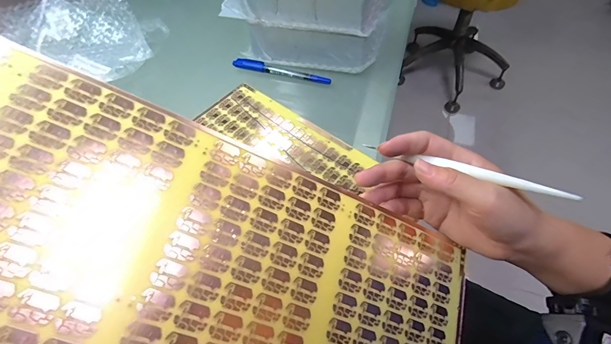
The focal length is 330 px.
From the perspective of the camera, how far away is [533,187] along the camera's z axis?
228mm

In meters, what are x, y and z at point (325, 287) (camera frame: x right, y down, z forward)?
(0.014, 0.079, 0.228)

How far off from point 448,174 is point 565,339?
0.163m

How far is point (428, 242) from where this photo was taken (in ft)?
0.907

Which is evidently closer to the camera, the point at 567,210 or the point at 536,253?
the point at 536,253

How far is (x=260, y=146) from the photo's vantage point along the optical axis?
0.373 metres

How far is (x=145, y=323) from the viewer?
0.594ft

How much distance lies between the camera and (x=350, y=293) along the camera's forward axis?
0.234 meters

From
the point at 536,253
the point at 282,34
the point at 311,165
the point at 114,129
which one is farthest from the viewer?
the point at 282,34

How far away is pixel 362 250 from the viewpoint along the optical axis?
248 mm

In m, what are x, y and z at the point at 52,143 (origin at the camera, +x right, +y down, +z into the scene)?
(-0.148, -0.017, 0.193)

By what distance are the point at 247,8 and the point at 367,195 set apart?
0.283 metres

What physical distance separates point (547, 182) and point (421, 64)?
94.7 centimetres

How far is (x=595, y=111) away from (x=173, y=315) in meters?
1.774

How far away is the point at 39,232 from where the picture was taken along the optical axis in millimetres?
178

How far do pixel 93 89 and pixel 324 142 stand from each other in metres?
0.229

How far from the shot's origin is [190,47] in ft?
2.158

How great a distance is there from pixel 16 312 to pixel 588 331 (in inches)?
14.77

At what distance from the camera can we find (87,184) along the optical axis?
19.3 centimetres

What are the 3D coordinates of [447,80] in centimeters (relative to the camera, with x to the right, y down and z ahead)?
(58.6, -37.8, 136.8)

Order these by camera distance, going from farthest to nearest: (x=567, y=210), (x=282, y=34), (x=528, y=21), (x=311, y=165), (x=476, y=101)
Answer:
(x=567, y=210) > (x=476, y=101) > (x=528, y=21) > (x=282, y=34) > (x=311, y=165)

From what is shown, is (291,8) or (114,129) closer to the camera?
(114,129)
